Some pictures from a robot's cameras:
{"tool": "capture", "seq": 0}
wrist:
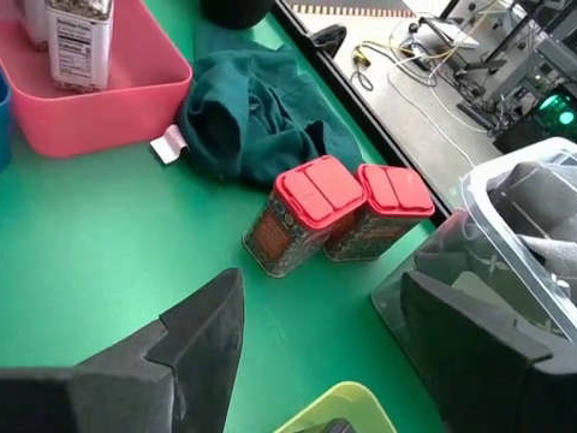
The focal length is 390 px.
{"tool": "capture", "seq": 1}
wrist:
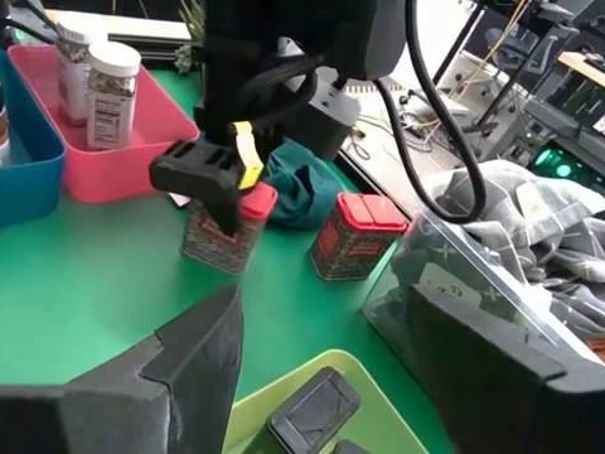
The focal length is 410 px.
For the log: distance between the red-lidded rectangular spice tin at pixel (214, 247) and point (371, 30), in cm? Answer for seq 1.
23.0
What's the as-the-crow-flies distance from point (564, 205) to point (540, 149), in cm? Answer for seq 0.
8.8
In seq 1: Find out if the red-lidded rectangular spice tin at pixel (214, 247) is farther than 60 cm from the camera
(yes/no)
No.
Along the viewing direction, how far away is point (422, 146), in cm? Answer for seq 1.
285.4
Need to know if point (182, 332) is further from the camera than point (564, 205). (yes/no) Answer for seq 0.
No.
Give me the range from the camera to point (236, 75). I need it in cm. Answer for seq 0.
33.9
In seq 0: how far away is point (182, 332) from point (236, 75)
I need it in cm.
30.7
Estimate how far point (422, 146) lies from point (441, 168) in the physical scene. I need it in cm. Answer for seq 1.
23.1
